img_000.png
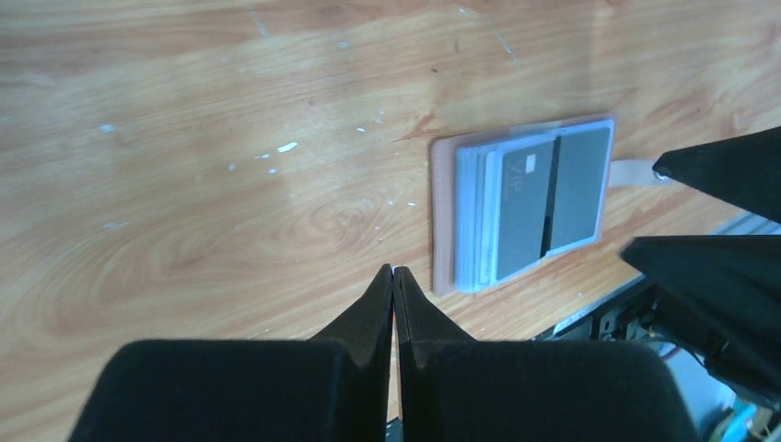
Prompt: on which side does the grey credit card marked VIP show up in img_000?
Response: Right

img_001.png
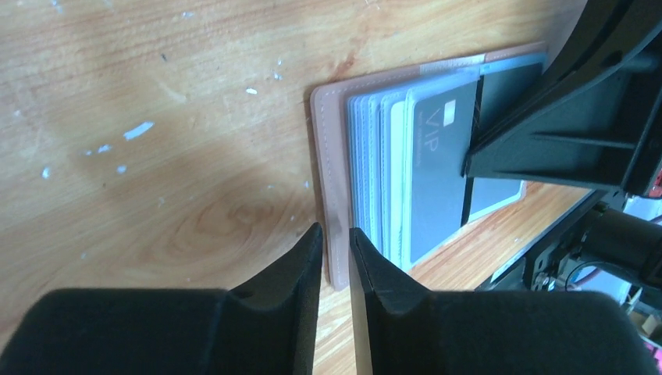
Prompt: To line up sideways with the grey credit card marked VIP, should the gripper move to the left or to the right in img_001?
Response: Right

